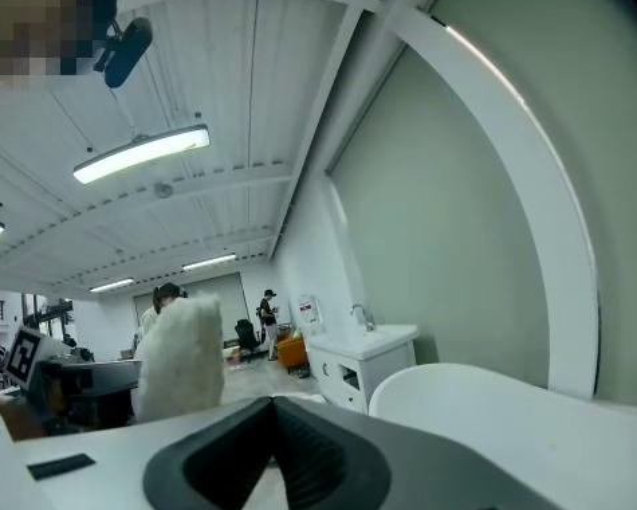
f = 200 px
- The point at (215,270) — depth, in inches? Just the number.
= 177.2
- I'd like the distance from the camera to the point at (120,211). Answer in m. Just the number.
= 1.657
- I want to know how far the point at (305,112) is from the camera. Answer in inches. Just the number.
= 72.7
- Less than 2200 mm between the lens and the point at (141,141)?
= Yes.
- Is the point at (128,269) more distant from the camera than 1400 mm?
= Yes.
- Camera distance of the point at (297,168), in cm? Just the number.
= 238.0
